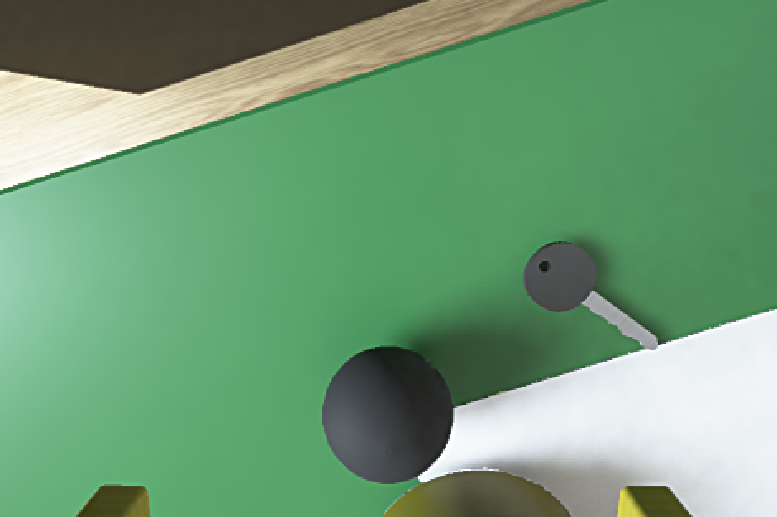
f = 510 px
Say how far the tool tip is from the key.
Distance from the fingertips to the key: 10.4 cm.
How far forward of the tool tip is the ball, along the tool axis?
Counting only the direction the gripper points, the ball is ahead of the jaw tips by 3.7 cm.
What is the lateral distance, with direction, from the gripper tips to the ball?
The off-center distance of the ball from the gripper centerline is 0.1 cm to the right.
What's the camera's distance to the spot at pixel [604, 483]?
The distance between the lens and the spot at pixel [604, 483] is 19.7 cm.
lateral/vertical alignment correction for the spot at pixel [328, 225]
For the TCP to aim directly at the spot at pixel [328, 225], the required in-plane correction is 1.9 cm to the left and 4.9 cm up.
